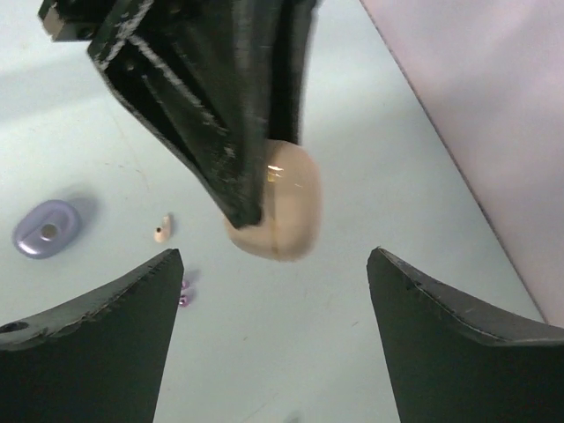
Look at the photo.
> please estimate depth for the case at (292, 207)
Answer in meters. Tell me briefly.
From the viewpoint of this photo, the case at (292, 207) is 0.153 m away.
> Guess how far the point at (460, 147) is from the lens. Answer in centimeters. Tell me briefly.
The distance from the camera to the point at (460, 147) is 52.4 cm.
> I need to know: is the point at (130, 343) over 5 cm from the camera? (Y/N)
Y
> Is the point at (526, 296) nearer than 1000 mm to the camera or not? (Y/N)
Y
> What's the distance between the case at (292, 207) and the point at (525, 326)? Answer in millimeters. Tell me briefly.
The case at (292, 207) and the point at (525, 326) are 93 mm apart.
